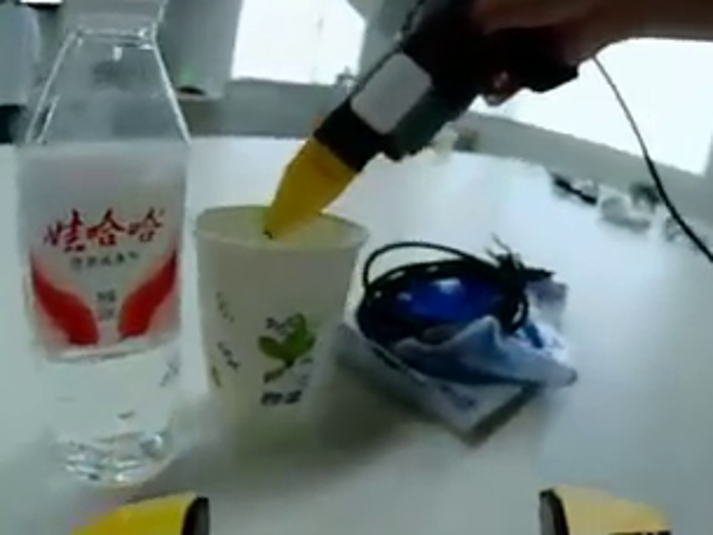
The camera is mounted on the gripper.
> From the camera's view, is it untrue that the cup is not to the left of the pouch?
yes
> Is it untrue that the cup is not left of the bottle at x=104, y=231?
no
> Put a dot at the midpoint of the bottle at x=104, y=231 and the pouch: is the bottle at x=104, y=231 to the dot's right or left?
left
